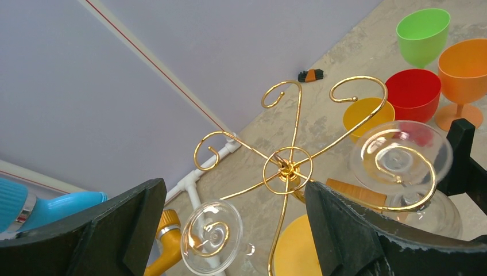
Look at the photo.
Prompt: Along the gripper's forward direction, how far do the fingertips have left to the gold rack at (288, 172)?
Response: Roughly 6.5 cm.

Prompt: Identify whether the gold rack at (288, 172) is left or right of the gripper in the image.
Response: Right.

